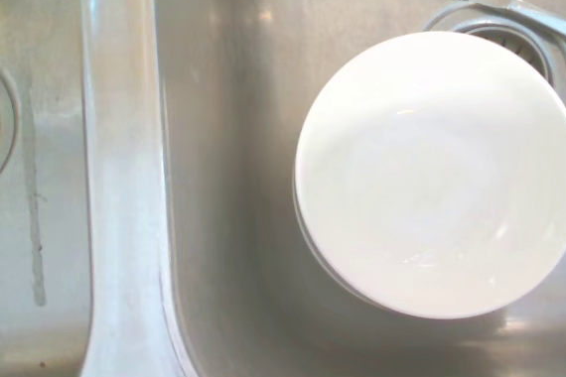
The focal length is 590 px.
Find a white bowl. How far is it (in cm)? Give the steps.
Position in the image: (439, 174)
Edges: (416, 315), (463, 33)
Apparent size = √((463 - 416)² + (315 - 33)²) = 286 px
Physical size ≈ 14.5 cm
Depth = focal length × physical size / apparent size = 590 × 14.5 / 286 = 29.9 cm
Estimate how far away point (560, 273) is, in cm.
39.5
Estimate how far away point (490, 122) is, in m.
0.32
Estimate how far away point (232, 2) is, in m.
0.39
